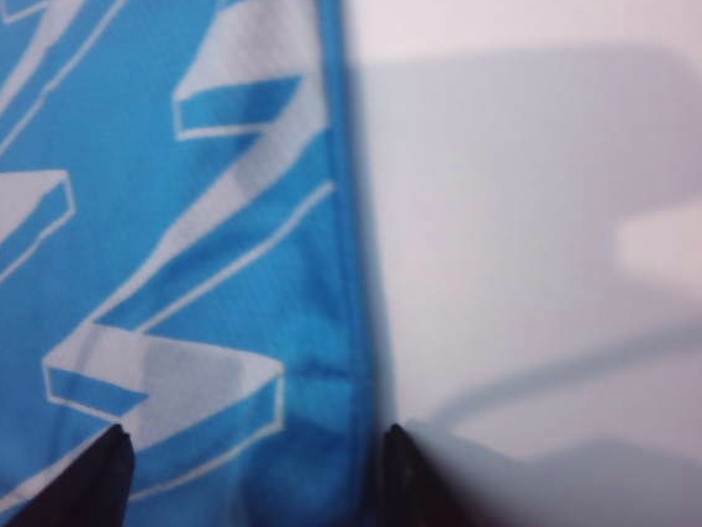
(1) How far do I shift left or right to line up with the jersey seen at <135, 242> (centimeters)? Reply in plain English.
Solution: The horizontal offset in the image from the tool tip to the jersey seen at <135, 242> is 3.9 cm left.
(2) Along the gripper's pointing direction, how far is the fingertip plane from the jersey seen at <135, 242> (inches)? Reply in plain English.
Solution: The jersey seen at <135, 242> lies ahead of the gripper tips, along the gripper axis, by 2.4 in.
